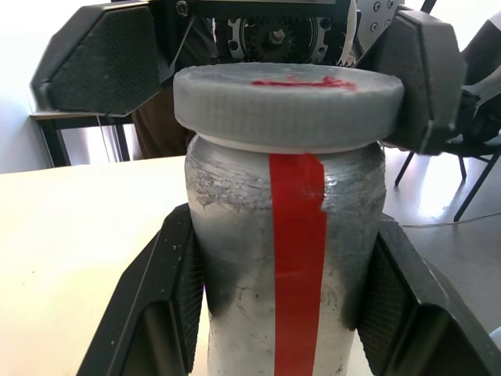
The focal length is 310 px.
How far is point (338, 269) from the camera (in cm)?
6.4
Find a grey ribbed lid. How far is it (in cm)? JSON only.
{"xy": [256, 103], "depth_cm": 5.3}
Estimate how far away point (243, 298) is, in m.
0.07
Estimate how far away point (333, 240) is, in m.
0.06
